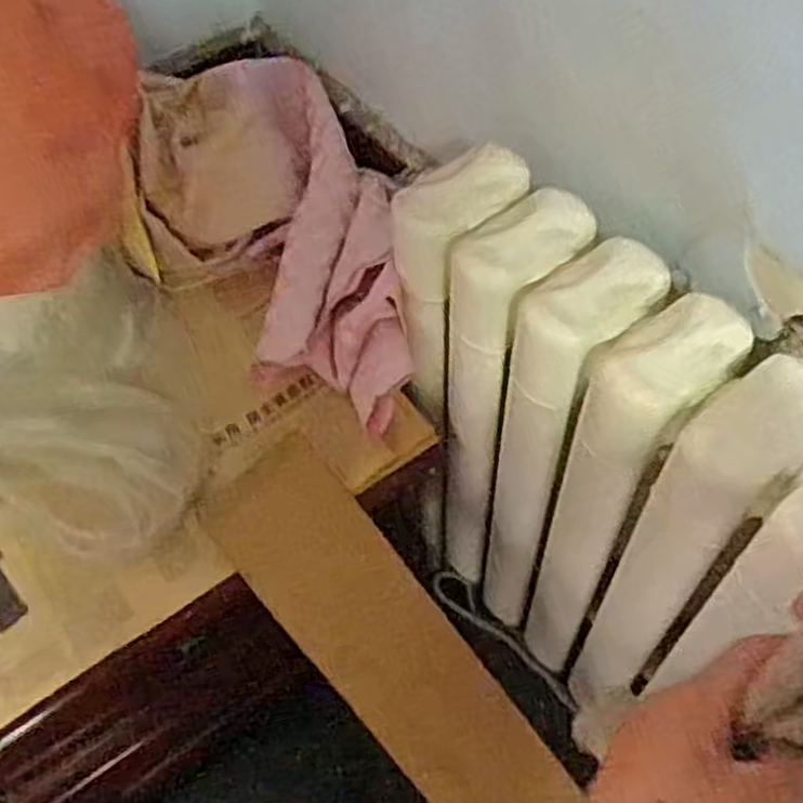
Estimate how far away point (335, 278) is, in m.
0.643
